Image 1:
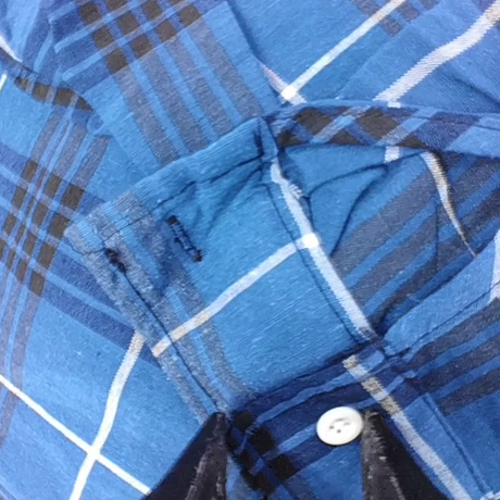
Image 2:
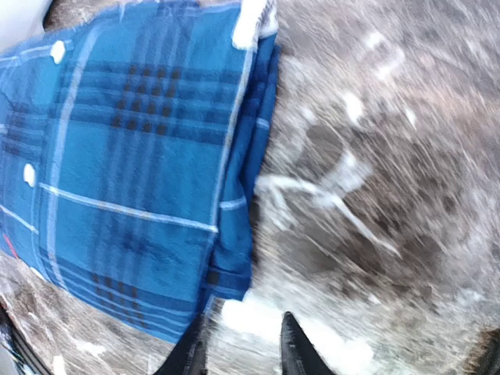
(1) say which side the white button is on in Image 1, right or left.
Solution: right
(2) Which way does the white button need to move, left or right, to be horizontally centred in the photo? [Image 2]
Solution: right
